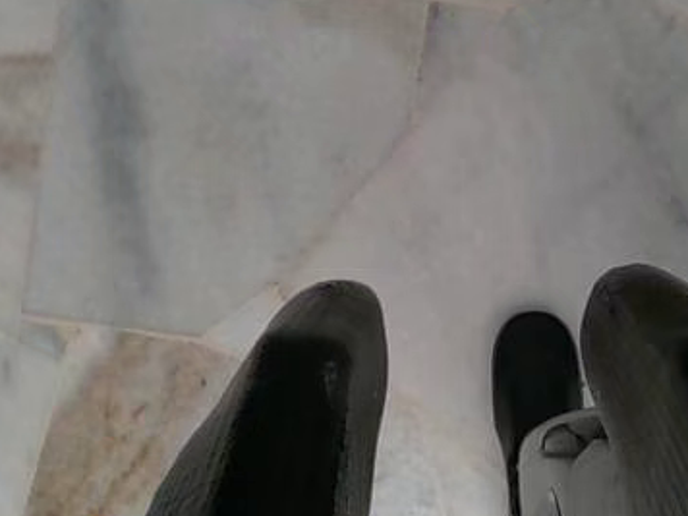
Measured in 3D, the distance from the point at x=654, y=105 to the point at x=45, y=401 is 0.60 metres.
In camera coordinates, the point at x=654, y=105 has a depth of 0.63 metres.
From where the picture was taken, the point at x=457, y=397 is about 0.66 metres away.
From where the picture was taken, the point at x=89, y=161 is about 0.75 metres away.
